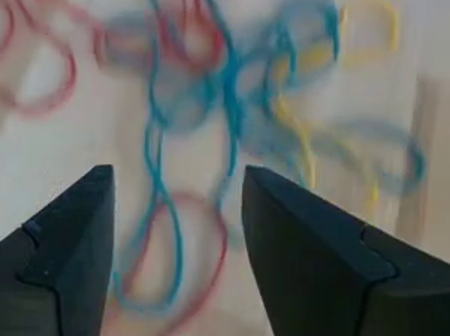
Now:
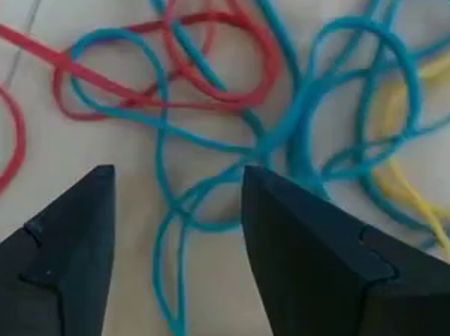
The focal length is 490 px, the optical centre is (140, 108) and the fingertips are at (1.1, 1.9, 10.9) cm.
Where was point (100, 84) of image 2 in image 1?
[121, 45]
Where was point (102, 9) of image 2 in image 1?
[124, 8]
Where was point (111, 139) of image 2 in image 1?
[124, 76]
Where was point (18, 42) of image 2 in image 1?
[75, 20]
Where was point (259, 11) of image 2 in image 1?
[213, 16]
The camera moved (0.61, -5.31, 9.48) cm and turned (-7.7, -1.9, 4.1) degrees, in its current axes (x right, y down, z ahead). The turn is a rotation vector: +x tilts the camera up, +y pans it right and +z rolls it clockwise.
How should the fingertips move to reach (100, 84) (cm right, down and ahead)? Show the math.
In image 1: (121, 45)
Lens distortion: small
Corrected for the turn = (121, 45) rotated by (7.7, 1.9, -4.1) degrees = (130, -22)
Disparity in y = -22 - 84 = -106 px
Pixels from centre = -22 - 108 = -130 px
Depth = (focal length * move down - pixels from centre * move ahead) / disparity = (490 * (-5.31) - (-130) * 9.48) / (-106) = (-2601.9 - (-1232.4)) / (-106) = -1369.5 / (-106) = 12.9 cm
Right of the camera = (x - centre x) * depth / focal length = (100 - 140) * 12.9 / 490 = -1.1 cm
Down from the camera = (y - centre y) * depth / focal length = (84 - 108) * 12.9 / 490 = -0.6 cm
From the fingertips = (right, down, depth) - fingertips = (-1.1, -0.6, 12.9) - (1.1, 1.9, 10.9) = (-2.2, -2.5, 2.0) cm
Between the fingers? no
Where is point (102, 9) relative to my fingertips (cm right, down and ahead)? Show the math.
In image 1: (124, 8)
Lens distortion: small
Corrected for the turn = (124, 8) rotated by (7.7, 1.9, -4.1) degrees = (130, -62)
Disparity in y = -62 - 9 = -71 px
Pixels from centre = -62 - 108 = -170 px
Depth = (focal length * move down - pixels from centre * move ahead) / disparity = (490 * (-5.31) - (-170) * 9.48) / (-71) = (-2601.9 - (-1611.6)) / (-71) = -990.3 / (-71) = 13.9 cm
Right of the camera = (x - centre x) * depth / focal length = (102 - 140) * 13.9 / 490 = -1.1 cm
Down from the camera = (y - centre y) * depth / focal length = (9 - 108) * 13.9 / 490 = -2.8 cm
From the fingertips = (right, down, depth) - fingertips = (-1.1, -2.8, 13.9) - (1.1, 1.9, 10.9) = (-2.2, -4.7, 3.0) cm
Between the fingers? no
